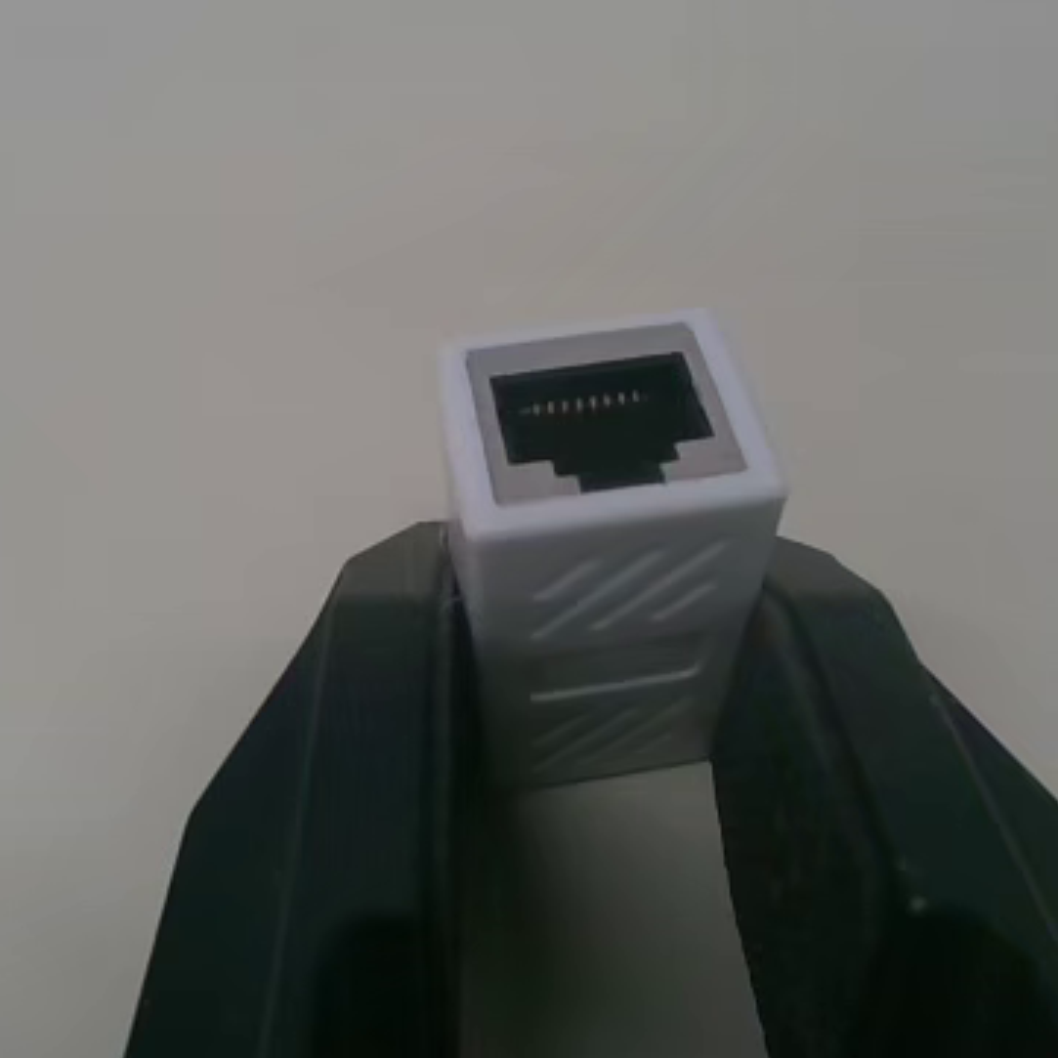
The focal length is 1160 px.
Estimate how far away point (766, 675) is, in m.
0.07
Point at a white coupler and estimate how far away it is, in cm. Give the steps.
Position in the image: (611, 531)
Endpoints: (460, 572), (778, 523)
Size in pixels = sqrt((778 - 460)**2 + (572 - 523)**2) = 322 px
Physical size ~ 2.0 cm
Distance = focal length * physical size / size in pixels = 1160 * 2.0 / 322 = 7.2 cm
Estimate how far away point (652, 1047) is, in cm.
8.0
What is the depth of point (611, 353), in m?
0.08
